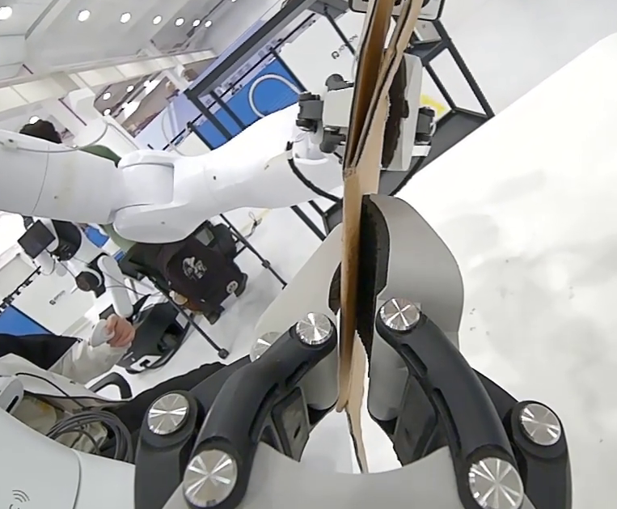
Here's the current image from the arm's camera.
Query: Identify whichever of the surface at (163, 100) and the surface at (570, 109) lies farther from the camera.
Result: The surface at (163, 100)
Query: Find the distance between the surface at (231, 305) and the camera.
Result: ~250.9 cm
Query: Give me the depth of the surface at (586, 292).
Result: ~28.4 cm
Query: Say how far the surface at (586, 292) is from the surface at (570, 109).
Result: ~30.4 cm
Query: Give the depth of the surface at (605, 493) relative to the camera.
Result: ~20.2 cm
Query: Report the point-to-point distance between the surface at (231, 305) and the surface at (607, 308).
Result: ~236.6 cm
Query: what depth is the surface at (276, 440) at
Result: ~8.1 cm
